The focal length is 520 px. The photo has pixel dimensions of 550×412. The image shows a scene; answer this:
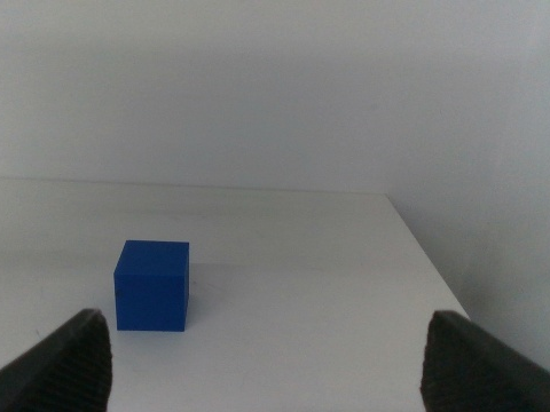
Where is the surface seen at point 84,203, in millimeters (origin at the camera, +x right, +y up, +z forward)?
(-222, 3, 590)

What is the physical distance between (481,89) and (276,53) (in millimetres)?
249

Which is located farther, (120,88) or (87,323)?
(120,88)

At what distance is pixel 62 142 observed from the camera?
0.622 meters

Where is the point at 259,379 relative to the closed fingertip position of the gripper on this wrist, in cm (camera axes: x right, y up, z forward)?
(-0.9, -8.5, 23.1)

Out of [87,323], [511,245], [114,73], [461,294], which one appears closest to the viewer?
[87,323]

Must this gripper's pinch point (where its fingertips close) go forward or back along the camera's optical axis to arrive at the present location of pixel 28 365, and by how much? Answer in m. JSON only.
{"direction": "back", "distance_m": 0.032}

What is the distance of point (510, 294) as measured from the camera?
629 millimetres

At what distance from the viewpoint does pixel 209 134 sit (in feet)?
2.078

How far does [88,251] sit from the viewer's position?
0.489 meters

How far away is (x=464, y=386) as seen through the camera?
101 millimetres

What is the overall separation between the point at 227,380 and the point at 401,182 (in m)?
0.413

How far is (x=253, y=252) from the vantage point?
51.6 centimetres

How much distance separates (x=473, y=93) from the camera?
0.640 metres

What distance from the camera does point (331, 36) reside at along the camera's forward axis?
598 millimetres

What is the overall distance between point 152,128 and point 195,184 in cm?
8.9

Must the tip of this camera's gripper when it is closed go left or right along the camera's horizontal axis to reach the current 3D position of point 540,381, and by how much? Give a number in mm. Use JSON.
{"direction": "right", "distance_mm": 44}

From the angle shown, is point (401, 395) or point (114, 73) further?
point (114, 73)

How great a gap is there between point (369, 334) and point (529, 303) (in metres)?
0.275

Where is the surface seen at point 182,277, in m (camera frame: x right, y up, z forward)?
(-0.066, -0.051, 0.367)

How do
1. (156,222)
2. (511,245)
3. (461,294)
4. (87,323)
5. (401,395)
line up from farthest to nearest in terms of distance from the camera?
(461,294) > (511,245) > (156,222) > (401,395) > (87,323)

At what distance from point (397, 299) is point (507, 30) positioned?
0.357 m

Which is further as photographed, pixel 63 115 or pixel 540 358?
pixel 63 115

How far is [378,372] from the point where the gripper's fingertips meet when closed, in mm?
272

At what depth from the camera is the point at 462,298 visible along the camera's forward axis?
74.4 cm

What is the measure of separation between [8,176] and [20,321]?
317 mm

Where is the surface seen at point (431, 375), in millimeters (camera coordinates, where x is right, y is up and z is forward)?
(34, -37, 116)
